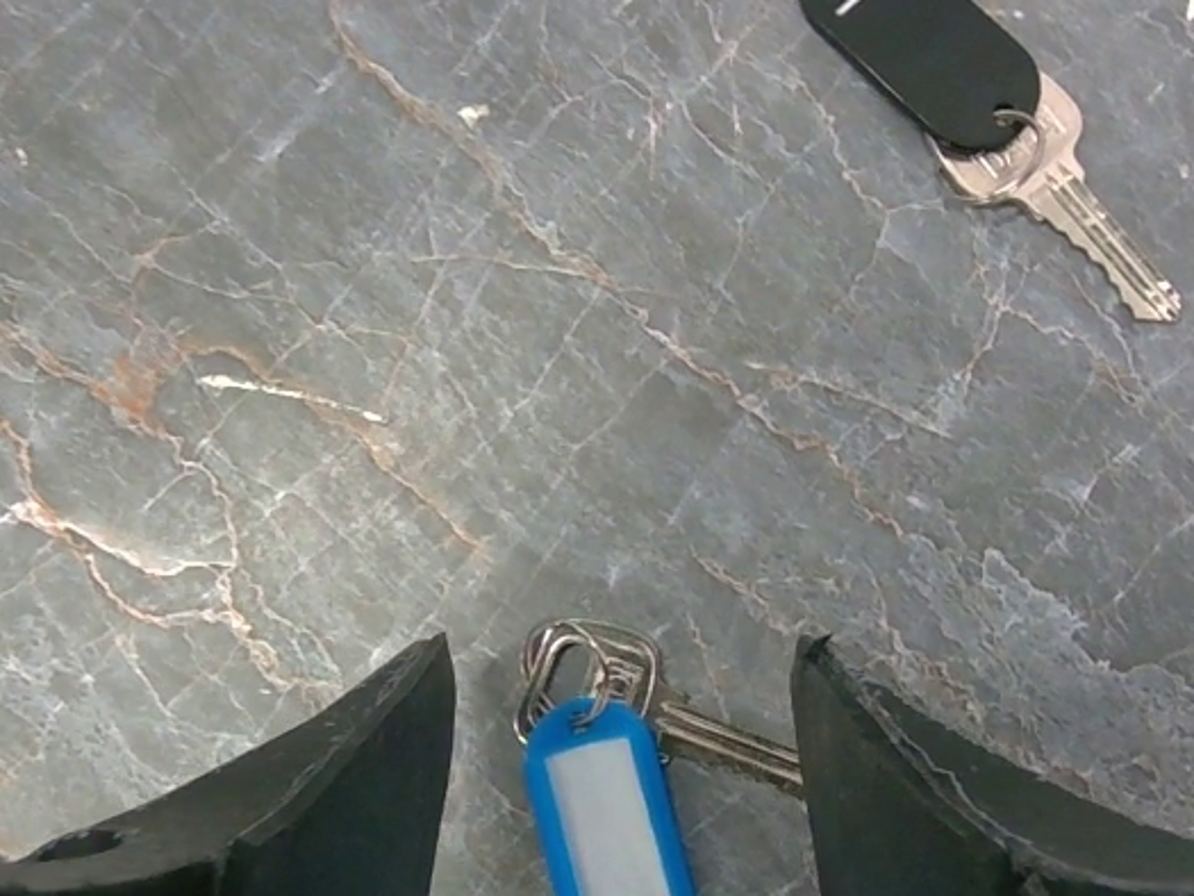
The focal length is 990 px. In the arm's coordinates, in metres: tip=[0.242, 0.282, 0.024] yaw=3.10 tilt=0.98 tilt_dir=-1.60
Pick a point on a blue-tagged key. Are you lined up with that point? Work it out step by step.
Blue-tagged key: pixel (610, 842)
Going straight down, the gripper lands at: (624, 657)
Error right in the image ≈ -0.003 m
Error up in the image ≈ -0.029 m
Image right, in the arm's axes = (cos(yaw), sin(yaw)) = (cos(3.10), sin(3.10)) = (-0.999, 0.042)
Image up, in the arm's axes = (-sin(yaw), cos(yaw)) = (-0.042, -0.999)
Move = error right × image right + error up × image up = -0.003 × (-0.999, 0.042) + (-0.029) × (-0.042, -0.999) = (0.004, 0.029) m
Goal = tip + move = (0.242, 0.282) + (0.004, 0.029) = (0.246, 0.311) m
Distance to move = √(0.004² + 0.029²) = 0.029 m
Lined up (within 0.02 m)? 0.029 ≥ 0.02, so no
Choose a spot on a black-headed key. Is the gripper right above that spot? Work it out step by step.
Black-headed key: pixel (947, 57)
Going straight down, the gripper lands at: (624, 657)
Error right in the image ≈ 0.055 m
Error up in the image ≈ 0.102 m
Image right, in the arm's axes = (cos(yaw), sin(yaw)) = (cos(3.10), sin(3.10)) = (-0.999, 0.042)
Image up, in the arm's axes = (-sin(yaw), cos(yaw)) = (-0.042, -0.999)
Move = error right × image right + error up × image up = 0.055 × (-0.999, 0.042) + 0.102 × (-0.042, -0.999) = (-0.059, -0.100) m
Goal = tip + move = (0.242, 0.282) + (-0.059, -0.100) = (0.183, 0.182) m
Distance to move = √((-0.059)² + (-0.100)²) = 0.116 m
Lined up (within 0.02 m)? 0.116 ≥ 0.02, so no
